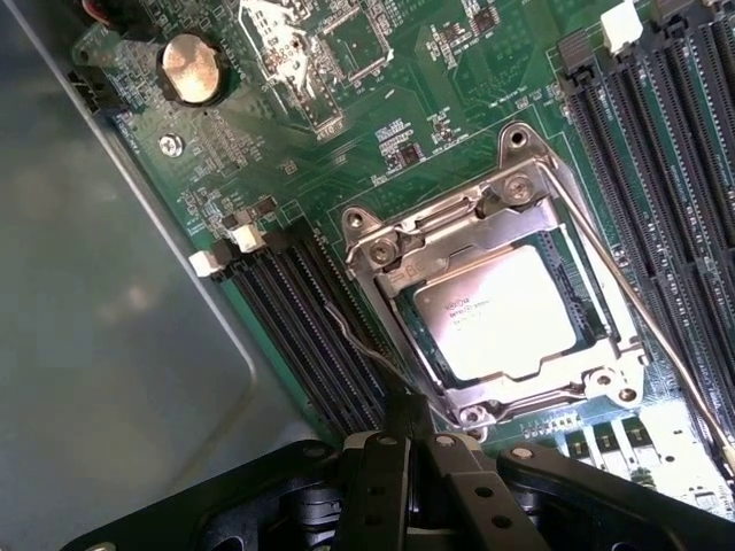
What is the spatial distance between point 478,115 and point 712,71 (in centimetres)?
5.6

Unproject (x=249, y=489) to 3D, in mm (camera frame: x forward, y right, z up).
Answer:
(88, -23, -41)

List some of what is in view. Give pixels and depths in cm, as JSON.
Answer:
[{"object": "chip", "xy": [505, 313], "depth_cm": 14.3}, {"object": "cover", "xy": [459, 238], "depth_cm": 13.8}, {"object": "socket", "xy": [574, 270], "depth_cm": 13.7}]

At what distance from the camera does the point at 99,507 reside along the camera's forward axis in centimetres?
11.1

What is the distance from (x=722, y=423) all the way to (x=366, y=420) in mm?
122

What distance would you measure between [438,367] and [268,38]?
12.0cm

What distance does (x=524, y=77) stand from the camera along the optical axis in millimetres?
123

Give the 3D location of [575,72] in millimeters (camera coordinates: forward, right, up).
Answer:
(109, 51, 51)

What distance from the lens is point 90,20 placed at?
0.155 metres

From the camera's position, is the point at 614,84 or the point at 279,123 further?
the point at 279,123

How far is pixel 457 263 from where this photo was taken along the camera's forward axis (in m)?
0.142

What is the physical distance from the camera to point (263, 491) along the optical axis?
89 mm

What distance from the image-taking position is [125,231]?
150mm

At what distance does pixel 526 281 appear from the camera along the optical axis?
0.452ft

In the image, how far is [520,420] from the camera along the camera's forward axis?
167 mm

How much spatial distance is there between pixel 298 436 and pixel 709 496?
155mm
